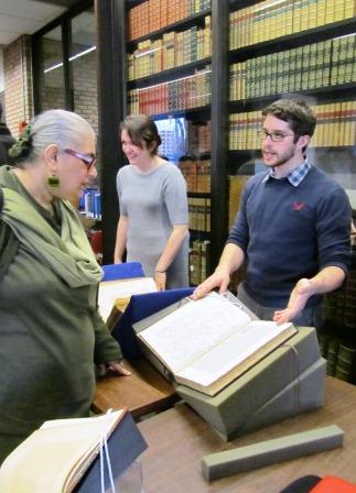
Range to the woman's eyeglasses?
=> 1.93 meters.
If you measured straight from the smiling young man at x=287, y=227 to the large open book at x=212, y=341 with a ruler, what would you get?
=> 0.72 meters.
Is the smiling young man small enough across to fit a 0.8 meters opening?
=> Yes.
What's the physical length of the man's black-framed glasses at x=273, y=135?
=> 0.13 meters.
